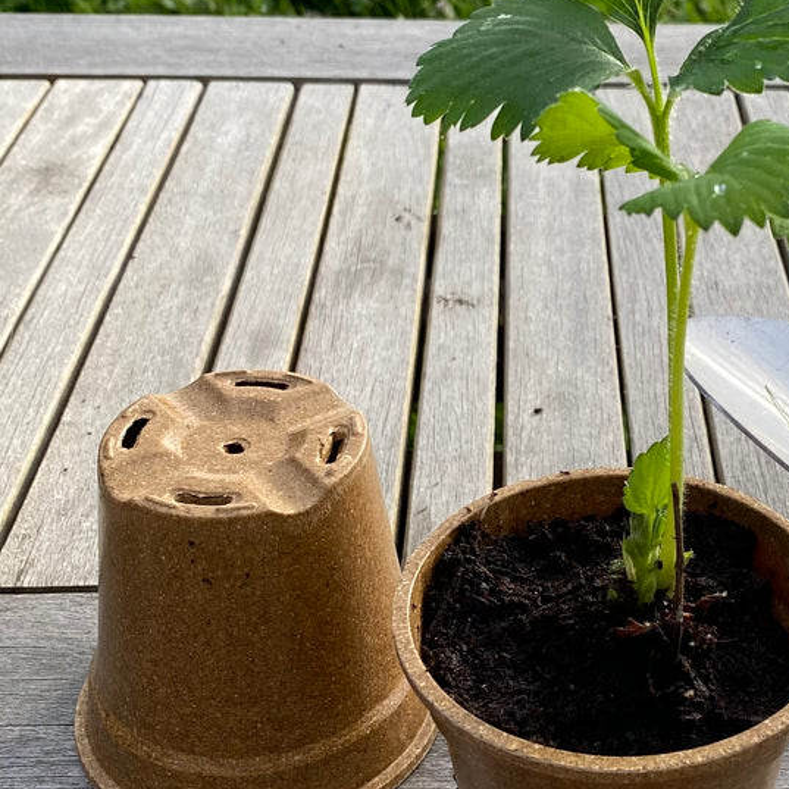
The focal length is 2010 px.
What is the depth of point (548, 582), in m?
0.595
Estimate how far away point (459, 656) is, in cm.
57.3
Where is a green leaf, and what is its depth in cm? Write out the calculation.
Position in the image: (514, 63)
Opposite edges: (409, 99), (609, 31)
Span in the image = sqrt((609 - 409)**2 + (99 - 31)**2) = 211 px
Physical span ~ 5.2 cm
Distance from the camera = focal length * physical span / span in the image = 2010 * 5.2 / 211 = 49.5 cm
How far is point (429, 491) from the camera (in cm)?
75.5
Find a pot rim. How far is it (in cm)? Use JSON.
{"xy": [591, 758], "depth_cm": 51.9}
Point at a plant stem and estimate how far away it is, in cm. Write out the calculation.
Position in the image: (673, 323)
Opposite edges: (647, 28), (678, 623)
Span in the image = sqrt((678 - 647)**2 + (623 - 28)**2) = 596 px
Physical span ~ 15.7 cm
Distance from the camera = focal length * physical span / span in the image = 2010 * 15.7 / 596 = 52.9 cm
